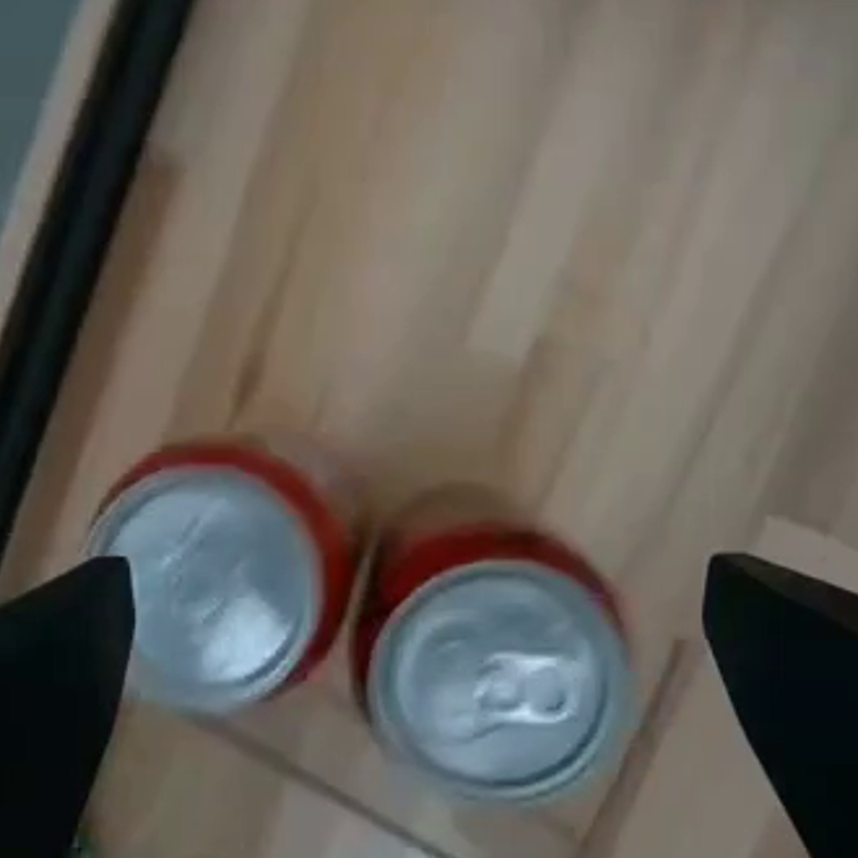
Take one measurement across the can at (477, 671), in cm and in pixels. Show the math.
Actual size ~ 5.9 cm
Edge pixels: (413, 763), (566, 546)
Size in the image = sqrt((566 - 413)**2 + (763 - 546)**2) = 266 px
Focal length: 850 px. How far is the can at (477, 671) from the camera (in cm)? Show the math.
Depth = focal length * actual size / size in the image = 850 * 5.9 / 266 = 18.9 cm
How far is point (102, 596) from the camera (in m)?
0.096
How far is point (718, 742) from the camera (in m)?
0.295
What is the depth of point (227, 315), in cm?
30.5
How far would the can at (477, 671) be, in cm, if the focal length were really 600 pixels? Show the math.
Depth = focal length * actual size / size in the image = 600 * 5.9 / 266 = 13.3 cm
